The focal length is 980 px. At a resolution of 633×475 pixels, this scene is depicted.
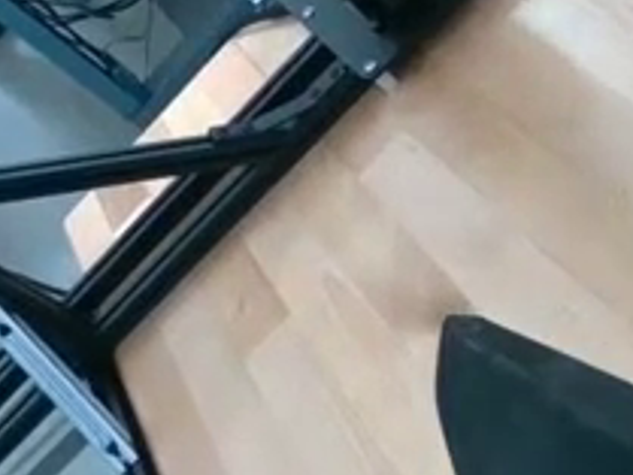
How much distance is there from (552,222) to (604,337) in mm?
78

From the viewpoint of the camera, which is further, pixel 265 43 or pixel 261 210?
pixel 265 43

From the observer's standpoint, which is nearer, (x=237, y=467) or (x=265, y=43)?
(x=237, y=467)

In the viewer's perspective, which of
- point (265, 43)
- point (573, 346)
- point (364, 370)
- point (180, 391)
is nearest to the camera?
point (573, 346)

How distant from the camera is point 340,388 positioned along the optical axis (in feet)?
2.011

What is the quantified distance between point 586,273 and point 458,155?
0.414ft

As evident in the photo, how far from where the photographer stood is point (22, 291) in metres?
0.713

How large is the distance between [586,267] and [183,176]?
0.337m

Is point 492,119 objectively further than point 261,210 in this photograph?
No

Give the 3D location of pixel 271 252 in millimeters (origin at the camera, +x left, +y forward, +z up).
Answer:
(35, 708, -11)

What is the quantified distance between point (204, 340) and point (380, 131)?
19.2cm

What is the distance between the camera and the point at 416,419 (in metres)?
0.572

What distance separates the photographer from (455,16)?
70.9 centimetres

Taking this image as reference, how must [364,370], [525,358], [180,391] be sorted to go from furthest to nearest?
[180,391]
[364,370]
[525,358]

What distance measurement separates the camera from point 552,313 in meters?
0.554

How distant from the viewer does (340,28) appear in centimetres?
73.5

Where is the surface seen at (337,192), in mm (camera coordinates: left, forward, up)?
(-11, 698, 32)

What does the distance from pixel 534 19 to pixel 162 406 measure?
1.186 ft

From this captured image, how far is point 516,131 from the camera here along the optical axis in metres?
0.629

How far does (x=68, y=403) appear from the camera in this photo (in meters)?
0.691

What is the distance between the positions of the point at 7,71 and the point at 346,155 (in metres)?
2.649

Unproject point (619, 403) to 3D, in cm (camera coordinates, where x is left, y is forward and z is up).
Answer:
(-2.5, 9.0, -1.4)

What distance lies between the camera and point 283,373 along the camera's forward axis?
64.9 centimetres
